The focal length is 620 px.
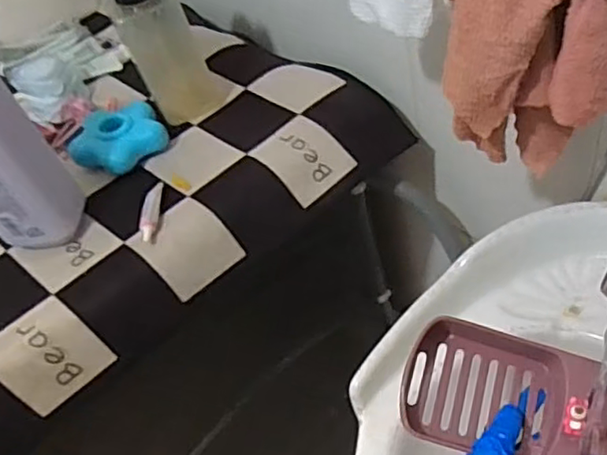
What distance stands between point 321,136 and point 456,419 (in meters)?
0.39

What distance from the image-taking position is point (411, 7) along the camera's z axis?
1.699 feet

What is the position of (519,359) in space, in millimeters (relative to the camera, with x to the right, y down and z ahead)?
(168, 102, 448)

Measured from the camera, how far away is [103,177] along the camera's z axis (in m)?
0.79

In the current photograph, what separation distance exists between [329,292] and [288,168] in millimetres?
259

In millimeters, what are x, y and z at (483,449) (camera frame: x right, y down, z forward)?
(122, 150, 390)

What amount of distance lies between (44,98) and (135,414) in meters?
0.38

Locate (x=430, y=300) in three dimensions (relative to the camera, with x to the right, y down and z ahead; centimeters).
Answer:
(12.7, 7.2, 58.8)

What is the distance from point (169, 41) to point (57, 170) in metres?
0.19

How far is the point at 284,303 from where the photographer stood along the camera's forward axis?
0.86 meters

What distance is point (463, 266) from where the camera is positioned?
1.932 feet

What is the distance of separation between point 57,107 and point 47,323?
0.30m

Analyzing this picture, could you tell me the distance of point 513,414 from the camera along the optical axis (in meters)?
0.42

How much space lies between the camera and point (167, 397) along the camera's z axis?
2.569 feet

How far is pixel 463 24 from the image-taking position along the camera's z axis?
0.44m

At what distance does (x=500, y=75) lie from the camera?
0.45 m

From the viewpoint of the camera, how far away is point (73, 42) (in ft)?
2.96
